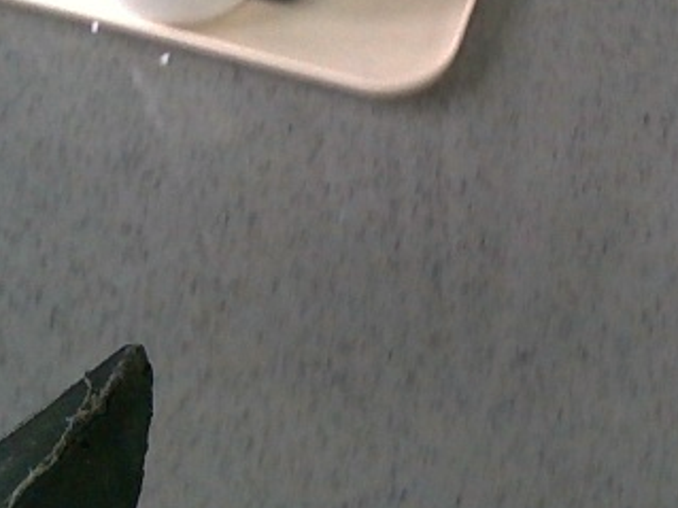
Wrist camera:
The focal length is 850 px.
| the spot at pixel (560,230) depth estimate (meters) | 0.340 |
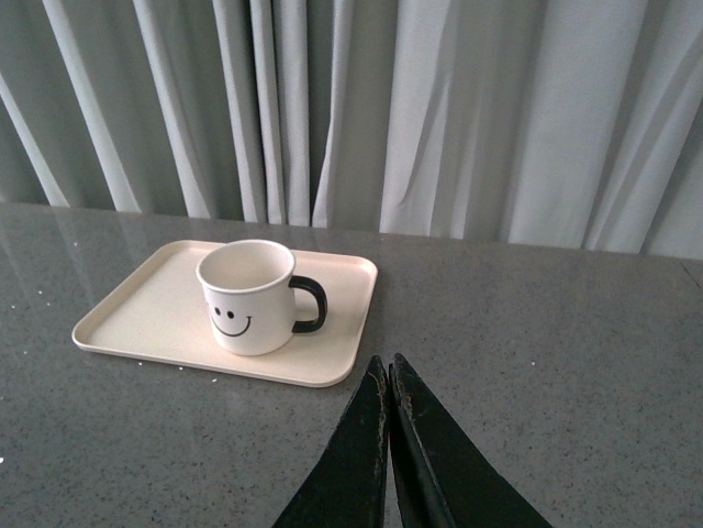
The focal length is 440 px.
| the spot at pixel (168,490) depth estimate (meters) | 0.326 |
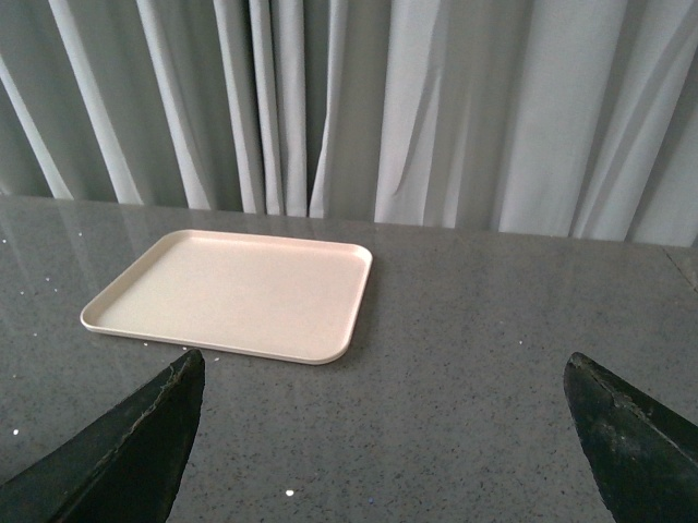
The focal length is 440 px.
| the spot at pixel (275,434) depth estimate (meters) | 0.363 |
